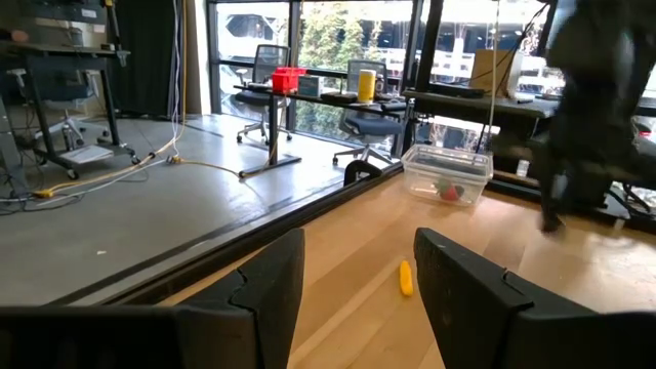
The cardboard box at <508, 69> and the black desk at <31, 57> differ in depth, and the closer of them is the cardboard box.
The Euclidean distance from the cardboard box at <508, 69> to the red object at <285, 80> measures 1724 mm.
